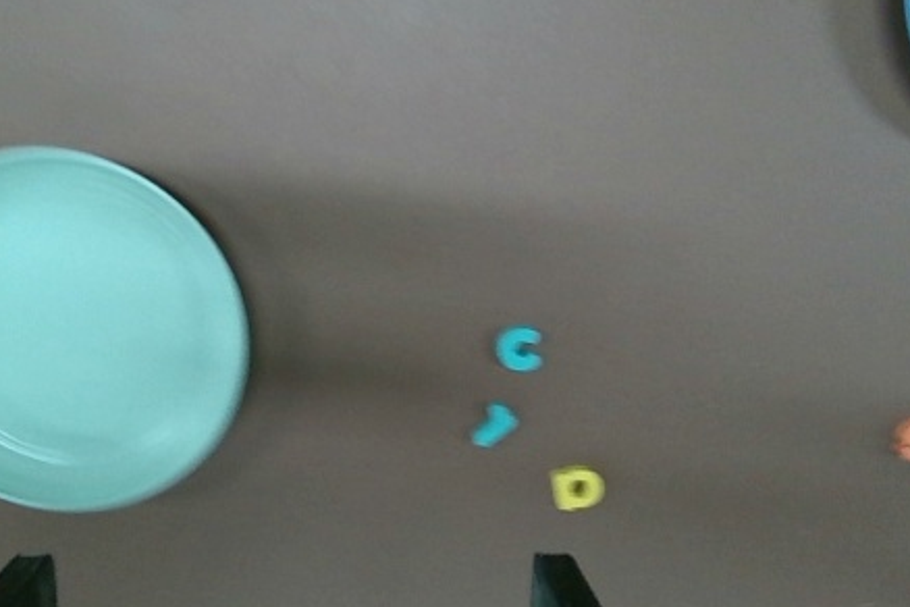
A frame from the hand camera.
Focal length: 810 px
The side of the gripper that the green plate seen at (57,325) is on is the left.
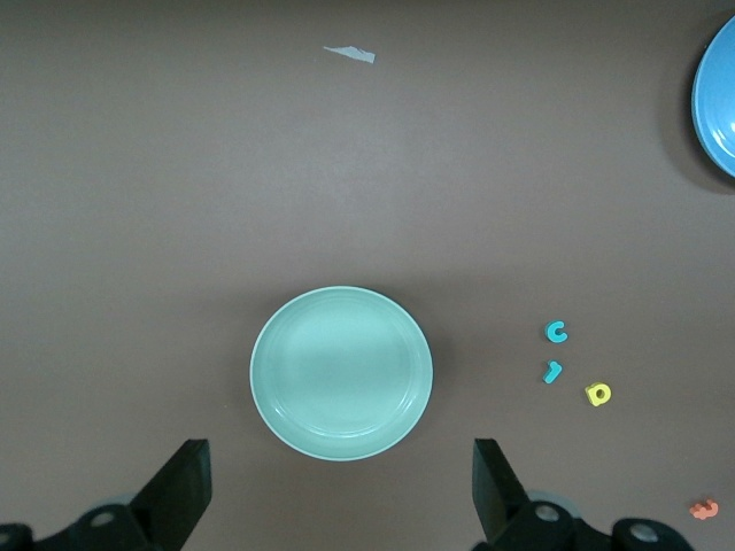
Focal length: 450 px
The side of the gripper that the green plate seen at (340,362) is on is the left.
